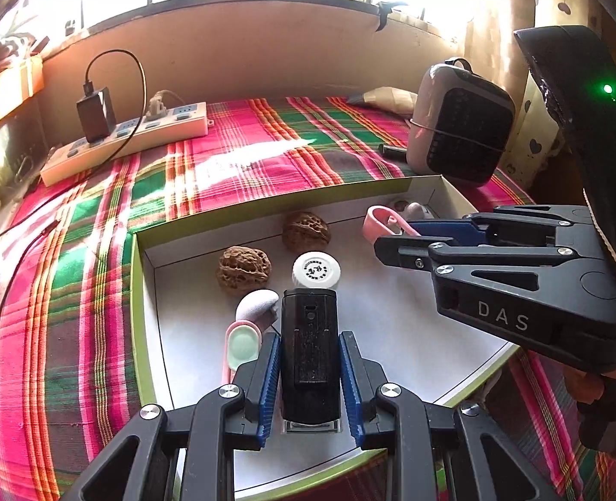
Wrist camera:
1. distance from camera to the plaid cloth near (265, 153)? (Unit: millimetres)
263
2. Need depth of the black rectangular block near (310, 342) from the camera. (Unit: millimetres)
107
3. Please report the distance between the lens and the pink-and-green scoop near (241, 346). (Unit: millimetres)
110
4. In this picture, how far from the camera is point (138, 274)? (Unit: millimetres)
121
